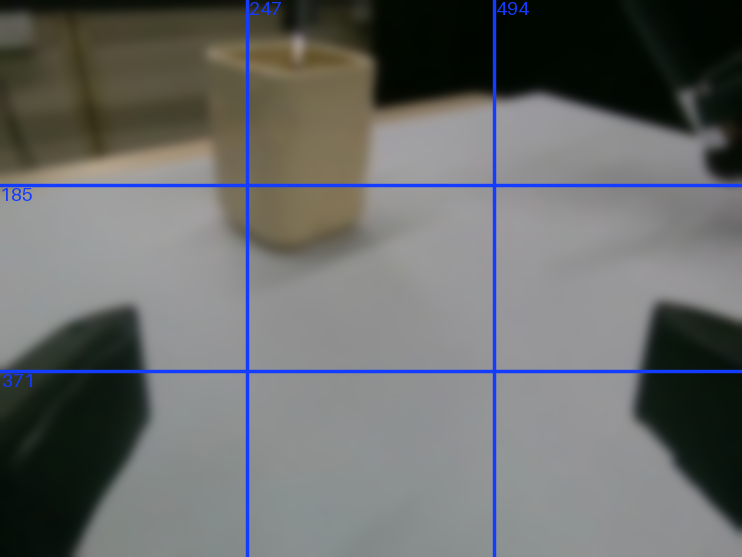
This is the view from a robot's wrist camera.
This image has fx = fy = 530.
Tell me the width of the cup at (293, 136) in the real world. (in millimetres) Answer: Approx. 95 mm
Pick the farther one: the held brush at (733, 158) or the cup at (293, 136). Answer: The held brush
